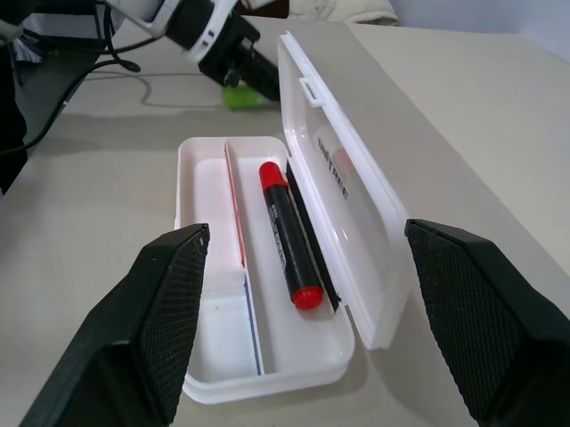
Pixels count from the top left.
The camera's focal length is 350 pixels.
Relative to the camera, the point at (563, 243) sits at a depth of 10.5 inches.
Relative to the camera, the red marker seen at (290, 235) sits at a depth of 8.7 inches.
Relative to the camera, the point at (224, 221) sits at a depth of 9.6 inches.
